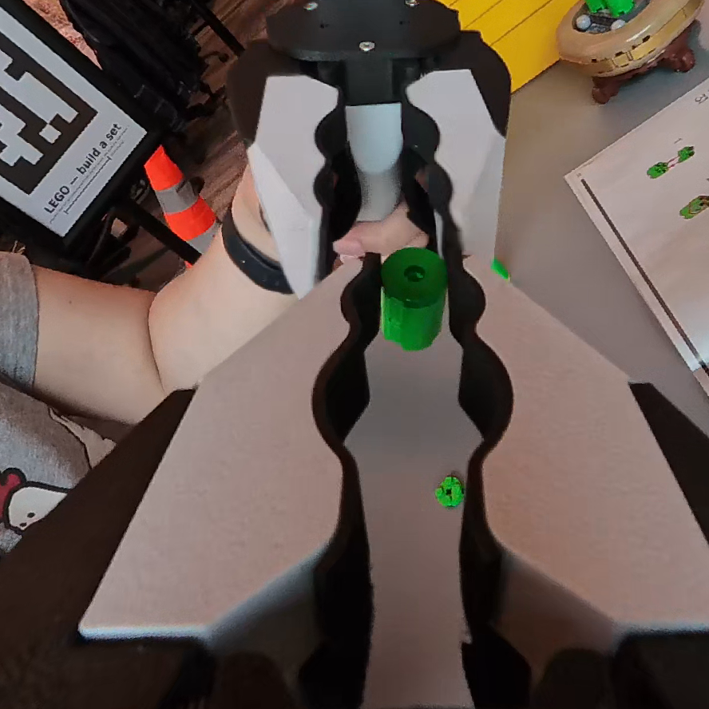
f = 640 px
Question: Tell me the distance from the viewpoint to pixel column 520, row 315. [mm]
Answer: The camera is 108mm from pixel column 520, row 315.

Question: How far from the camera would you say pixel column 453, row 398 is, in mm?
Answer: I'd estimate 393mm.

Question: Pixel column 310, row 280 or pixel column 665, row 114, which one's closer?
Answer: Looks like pixel column 310, row 280.

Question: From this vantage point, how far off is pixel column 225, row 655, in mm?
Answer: 66mm from the camera.

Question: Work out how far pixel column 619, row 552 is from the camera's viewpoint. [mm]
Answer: Roughly 70mm from the viewpoint.

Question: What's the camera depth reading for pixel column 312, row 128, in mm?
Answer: Pixel column 312, row 128 sits about 198mm away.

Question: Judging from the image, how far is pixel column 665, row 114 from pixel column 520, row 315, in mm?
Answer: Estimated: 376mm.

